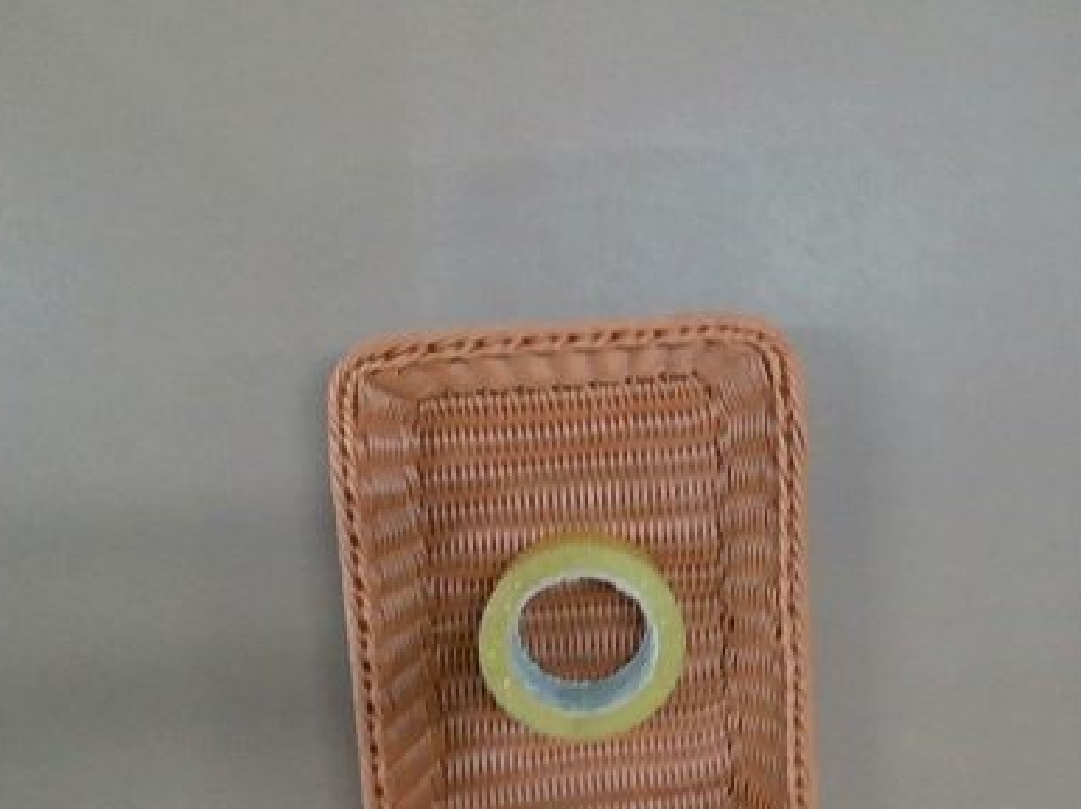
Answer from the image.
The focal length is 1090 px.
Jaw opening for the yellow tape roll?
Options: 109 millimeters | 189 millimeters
109 millimeters
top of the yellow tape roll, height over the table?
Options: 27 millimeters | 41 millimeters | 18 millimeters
41 millimeters
